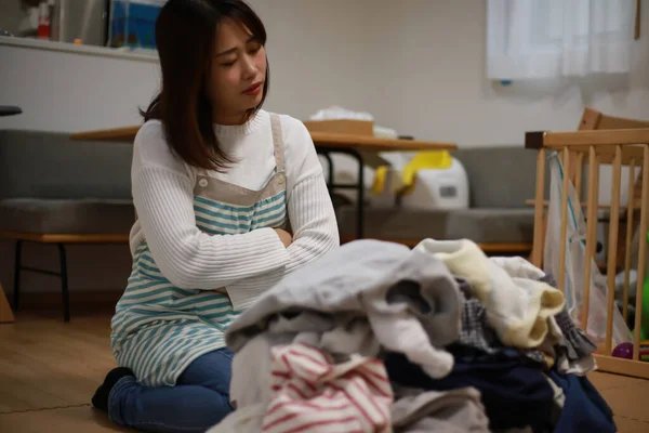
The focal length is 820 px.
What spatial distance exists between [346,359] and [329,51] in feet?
12.2

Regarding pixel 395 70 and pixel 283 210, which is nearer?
pixel 283 210

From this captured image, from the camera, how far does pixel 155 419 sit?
1408mm

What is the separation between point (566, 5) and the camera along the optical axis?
141 inches

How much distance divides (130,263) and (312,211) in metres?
2.43

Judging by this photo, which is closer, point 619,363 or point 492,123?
point 619,363

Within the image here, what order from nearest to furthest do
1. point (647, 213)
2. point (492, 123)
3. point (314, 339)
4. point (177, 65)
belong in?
point (314, 339)
point (177, 65)
point (647, 213)
point (492, 123)

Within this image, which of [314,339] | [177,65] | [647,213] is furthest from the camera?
[647,213]

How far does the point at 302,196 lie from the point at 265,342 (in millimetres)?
596

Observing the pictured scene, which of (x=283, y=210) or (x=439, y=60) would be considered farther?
(x=439, y=60)

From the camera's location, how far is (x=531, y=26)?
149 inches

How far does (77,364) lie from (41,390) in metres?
0.35

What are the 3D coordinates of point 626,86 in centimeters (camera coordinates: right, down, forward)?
(129, -56, 350)

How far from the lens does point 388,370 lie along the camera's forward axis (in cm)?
103

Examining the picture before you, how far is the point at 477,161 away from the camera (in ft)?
13.0

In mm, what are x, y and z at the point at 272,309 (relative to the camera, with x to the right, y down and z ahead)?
(-66, 117, 1036)

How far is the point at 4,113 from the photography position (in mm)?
2498

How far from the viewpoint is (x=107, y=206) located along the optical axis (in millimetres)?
3160

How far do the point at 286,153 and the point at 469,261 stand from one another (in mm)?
635

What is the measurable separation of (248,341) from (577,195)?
1.59 m

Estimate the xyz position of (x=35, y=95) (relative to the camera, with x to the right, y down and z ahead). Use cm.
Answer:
(-126, -53, 357)

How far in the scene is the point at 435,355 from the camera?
947 mm

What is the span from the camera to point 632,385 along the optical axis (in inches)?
78.9
